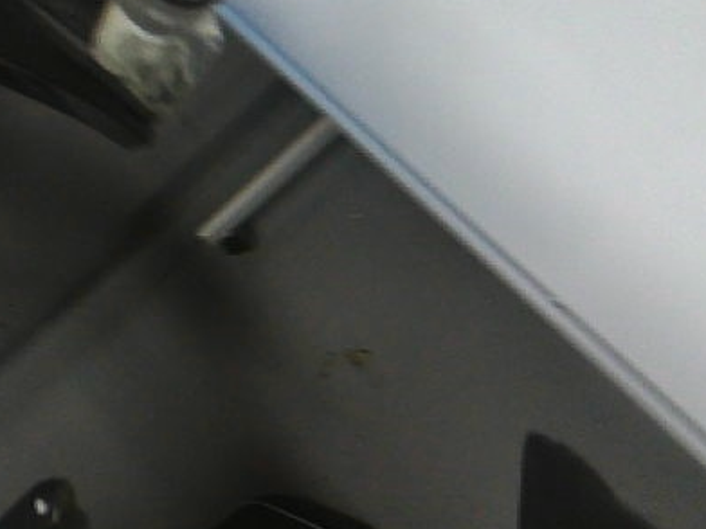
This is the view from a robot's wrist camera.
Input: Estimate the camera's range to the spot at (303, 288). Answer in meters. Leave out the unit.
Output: 1.261
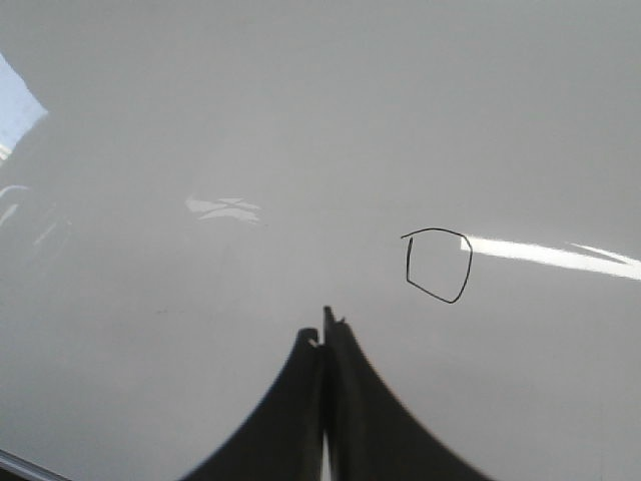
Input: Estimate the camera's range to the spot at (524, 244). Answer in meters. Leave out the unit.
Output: 0.397
